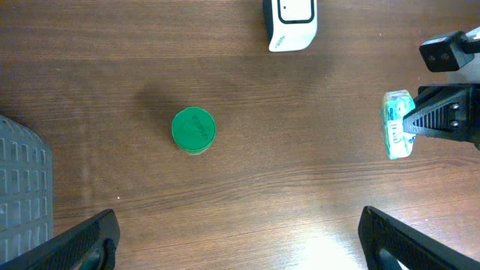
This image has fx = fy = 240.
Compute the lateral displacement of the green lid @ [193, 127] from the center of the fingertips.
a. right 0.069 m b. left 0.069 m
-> b.
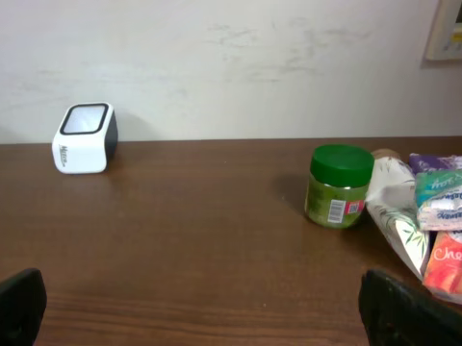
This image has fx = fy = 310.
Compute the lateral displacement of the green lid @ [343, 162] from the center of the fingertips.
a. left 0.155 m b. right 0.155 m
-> b.
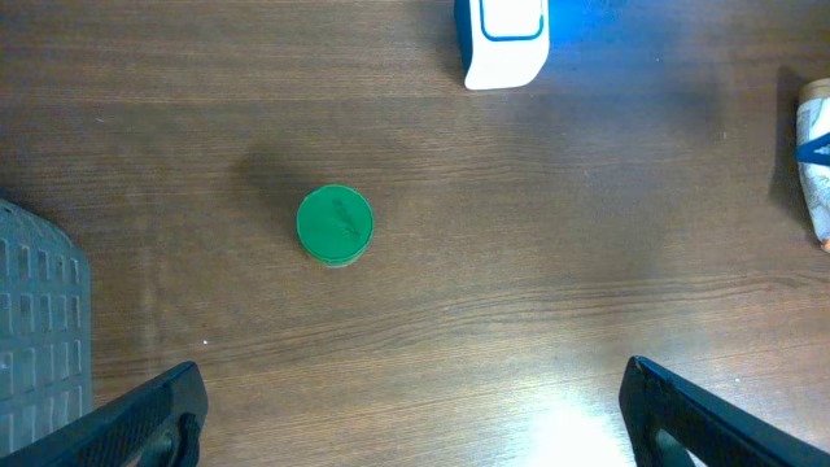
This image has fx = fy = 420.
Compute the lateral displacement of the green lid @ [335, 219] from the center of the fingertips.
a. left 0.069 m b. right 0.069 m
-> a.
